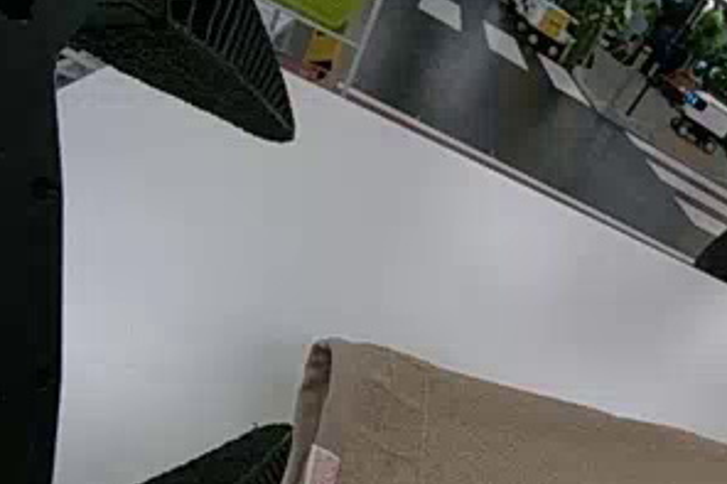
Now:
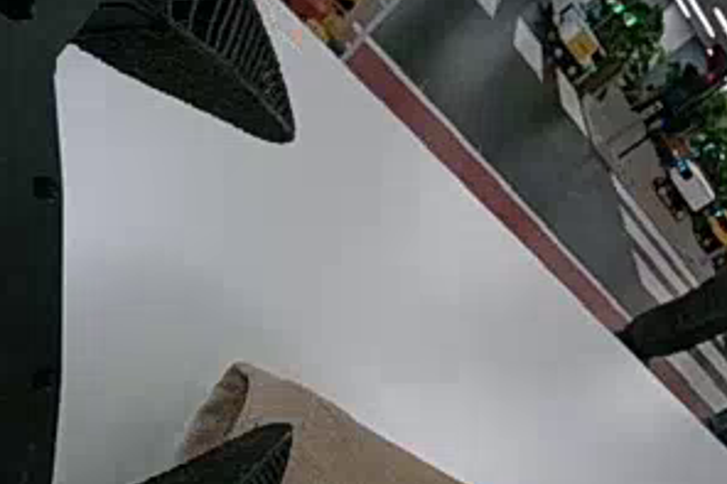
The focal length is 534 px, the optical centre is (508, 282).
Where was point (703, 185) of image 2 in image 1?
[722, 109]
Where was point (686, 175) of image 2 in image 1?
[701, 106]
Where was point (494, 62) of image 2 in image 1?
[477, 71]
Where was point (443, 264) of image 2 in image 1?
[483, 232]
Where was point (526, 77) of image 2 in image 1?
[512, 73]
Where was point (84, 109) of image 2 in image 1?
[138, 184]
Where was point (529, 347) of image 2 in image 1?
[590, 283]
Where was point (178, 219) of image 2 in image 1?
[240, 248]
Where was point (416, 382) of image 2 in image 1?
[493, 332]
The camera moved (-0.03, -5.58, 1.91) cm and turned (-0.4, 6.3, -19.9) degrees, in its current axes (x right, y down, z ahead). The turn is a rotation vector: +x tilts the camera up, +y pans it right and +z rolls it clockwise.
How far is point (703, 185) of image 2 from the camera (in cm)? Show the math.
In image 1: (722, 109)
Lens distortion: small
Corrected for the turn = (722, 109) rotated by (0.4, -6.3, 19.9) degrees = (702, 182)
Disparity in y = 182 - 185 = -3 px, too small to triangulate
Depth by eye ≈ 731.7 cm
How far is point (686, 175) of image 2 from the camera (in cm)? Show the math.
In image 1: (701, 106)
Lens distortion: small
Corrected for the turn = (701, 106) rotated by (0.4, -6.3, 19.9) degrees = (685, 172)
Disparity in y = 172 - 175 = -3 px, too small to triangulate
Depth by eye ≈ 735.2 cm
